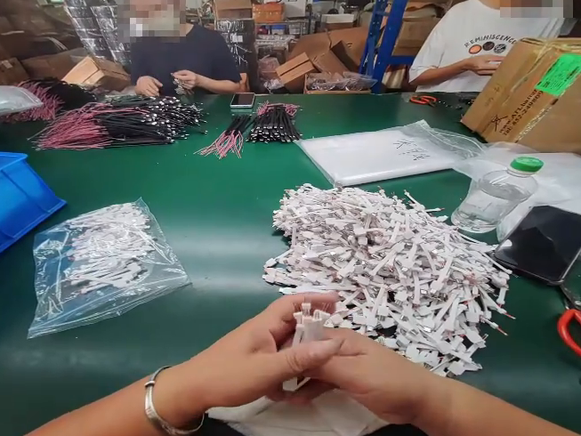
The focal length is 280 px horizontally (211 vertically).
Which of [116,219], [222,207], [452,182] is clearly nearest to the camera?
[116,219]

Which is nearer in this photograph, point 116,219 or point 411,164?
point 116,219

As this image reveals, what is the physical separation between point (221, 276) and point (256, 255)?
2.64 inches

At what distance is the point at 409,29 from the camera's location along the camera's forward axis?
5.328 feet

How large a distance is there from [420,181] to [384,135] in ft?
0.712

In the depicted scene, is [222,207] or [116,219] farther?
[222,207]

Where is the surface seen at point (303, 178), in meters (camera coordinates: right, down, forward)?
(0.025, -0.112, 0.586)

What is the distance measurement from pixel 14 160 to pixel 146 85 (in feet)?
2.400

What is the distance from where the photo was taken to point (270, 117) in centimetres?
74.8

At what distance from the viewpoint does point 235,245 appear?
1.447 feet

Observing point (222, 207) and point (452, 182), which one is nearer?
point (222, 207)

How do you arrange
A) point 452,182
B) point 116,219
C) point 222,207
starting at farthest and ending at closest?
1. point 452,182
2. point 222,207
3. point 116,219

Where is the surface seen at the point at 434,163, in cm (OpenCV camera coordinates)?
(30.1, -15.4, 61.3)

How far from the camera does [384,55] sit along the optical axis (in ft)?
6.046

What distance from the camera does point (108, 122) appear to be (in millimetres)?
683

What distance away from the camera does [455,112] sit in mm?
941

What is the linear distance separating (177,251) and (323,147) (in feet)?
1.476

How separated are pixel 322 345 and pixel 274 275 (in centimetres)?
18.0

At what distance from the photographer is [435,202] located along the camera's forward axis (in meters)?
0.544

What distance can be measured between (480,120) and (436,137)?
14.4cm

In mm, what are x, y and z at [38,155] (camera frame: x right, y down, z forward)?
(-650, -215, 652)

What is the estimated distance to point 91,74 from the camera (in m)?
2.215

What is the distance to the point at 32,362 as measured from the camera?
281 mm
